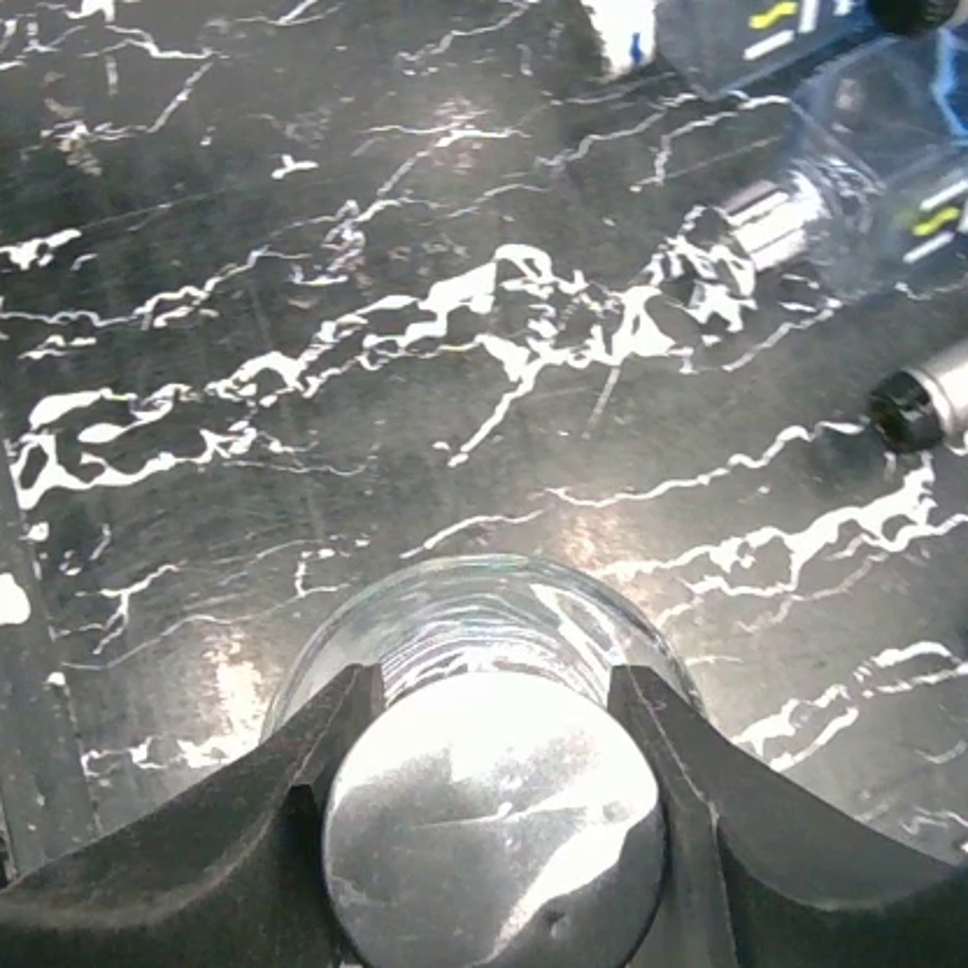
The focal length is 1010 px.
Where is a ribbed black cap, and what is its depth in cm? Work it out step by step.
Location: (904, 415)
Edges: (886, 381), (921, 449)
Size in pixels = √((921 - 886)² + (449 - 381)²) = 76 px
Real size ≈ 2.6 cm
Distance = focal length × real size / size in pixels = 1010 × 2.6 / 76 = 34.6 cm
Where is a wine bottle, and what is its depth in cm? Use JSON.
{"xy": [957, 122], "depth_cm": 32.2}
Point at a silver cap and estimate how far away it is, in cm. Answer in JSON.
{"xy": [492, 808], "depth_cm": 10.3}
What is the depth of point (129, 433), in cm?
37.7
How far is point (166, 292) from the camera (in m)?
0.39
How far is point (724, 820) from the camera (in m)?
0.09
